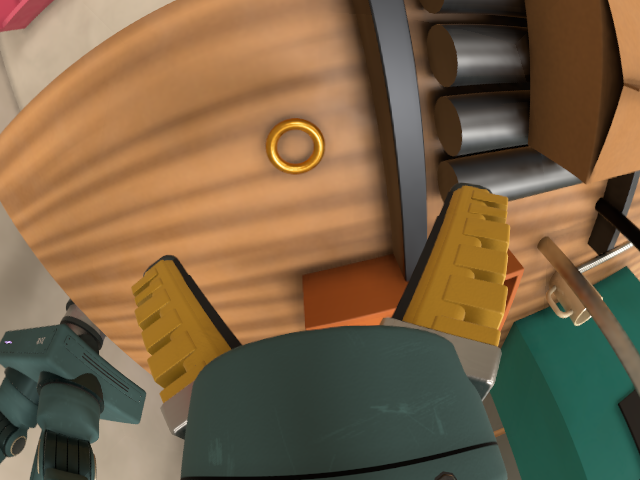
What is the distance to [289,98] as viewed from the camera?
0.251m

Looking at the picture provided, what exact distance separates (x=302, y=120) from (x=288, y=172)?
55mm

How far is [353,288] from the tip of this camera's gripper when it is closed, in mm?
238

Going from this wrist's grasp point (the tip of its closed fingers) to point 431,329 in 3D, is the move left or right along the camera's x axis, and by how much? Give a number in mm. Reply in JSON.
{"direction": "right", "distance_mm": 26}

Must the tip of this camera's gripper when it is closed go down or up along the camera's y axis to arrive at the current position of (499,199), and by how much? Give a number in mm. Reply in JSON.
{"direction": "up", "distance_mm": 18}

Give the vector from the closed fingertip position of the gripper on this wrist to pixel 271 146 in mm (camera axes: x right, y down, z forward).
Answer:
(-45, -94, 149)

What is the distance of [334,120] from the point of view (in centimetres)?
26.8

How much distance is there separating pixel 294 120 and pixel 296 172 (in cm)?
5.4

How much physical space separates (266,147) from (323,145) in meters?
0.056

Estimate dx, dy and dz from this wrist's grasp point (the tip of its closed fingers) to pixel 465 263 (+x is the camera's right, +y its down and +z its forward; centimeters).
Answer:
(4.1, 0.3, -4.8)

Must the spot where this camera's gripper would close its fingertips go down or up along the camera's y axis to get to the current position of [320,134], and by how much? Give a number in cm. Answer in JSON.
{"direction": "up", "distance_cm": 10.5}

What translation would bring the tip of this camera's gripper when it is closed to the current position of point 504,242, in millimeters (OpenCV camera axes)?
(56, -3, -46)

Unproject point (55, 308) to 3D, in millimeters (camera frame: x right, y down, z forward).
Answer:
(-1225, 317, 915)

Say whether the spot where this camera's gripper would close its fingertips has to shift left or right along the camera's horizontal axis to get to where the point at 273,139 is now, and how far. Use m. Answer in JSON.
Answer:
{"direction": "left", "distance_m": 0.042}

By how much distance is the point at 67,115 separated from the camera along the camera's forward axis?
0.715 feet

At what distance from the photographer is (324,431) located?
3.2 centimetres

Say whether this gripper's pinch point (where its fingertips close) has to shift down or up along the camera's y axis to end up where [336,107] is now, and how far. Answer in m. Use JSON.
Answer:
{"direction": "up", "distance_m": 0.132}

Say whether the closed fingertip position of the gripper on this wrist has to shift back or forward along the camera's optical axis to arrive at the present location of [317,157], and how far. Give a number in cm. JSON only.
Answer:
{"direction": "forward", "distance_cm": 16.0}

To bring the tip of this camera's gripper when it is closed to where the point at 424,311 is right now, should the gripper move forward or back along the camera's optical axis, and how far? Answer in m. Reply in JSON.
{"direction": "back", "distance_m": 0.055}

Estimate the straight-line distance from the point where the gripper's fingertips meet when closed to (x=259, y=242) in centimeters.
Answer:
24.2
